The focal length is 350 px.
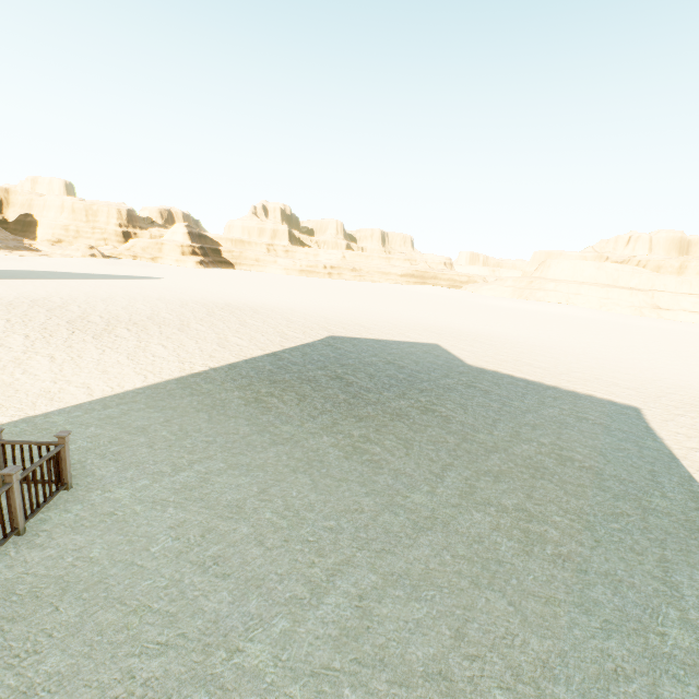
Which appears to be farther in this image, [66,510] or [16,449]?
[16,449]

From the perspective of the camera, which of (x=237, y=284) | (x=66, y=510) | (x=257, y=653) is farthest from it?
(x=237, y=284)

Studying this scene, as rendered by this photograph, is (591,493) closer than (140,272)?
Yes

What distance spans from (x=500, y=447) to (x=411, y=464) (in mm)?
2812

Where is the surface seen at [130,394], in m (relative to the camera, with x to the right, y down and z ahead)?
(-6.13, 1.27, 9.78)

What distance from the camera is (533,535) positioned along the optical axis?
5938mm

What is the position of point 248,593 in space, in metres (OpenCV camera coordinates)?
(-1.27, 3.07, 4.40)

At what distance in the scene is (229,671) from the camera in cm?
356

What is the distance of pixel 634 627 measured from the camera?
14.7ft

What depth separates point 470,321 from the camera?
3419 cm

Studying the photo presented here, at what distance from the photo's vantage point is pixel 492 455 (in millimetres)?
8484

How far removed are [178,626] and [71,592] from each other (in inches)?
56.7

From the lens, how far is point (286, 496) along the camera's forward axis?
6.27 metres

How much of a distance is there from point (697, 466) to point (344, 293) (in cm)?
4603

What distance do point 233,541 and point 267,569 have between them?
0.74m

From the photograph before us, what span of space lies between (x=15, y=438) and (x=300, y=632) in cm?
717

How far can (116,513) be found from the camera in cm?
546

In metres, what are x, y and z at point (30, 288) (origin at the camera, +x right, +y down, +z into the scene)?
(-23.89, -4.53, 26.14)

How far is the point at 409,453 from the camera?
8180 millimetres

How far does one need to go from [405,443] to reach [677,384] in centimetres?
1747

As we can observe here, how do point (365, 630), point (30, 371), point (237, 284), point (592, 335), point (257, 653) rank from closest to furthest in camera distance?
point (257, 653), point (365, 630), point (30, 371), point (592, 335), point (237, 284)

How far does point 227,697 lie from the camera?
11.0 feet

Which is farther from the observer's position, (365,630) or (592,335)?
(592,335)
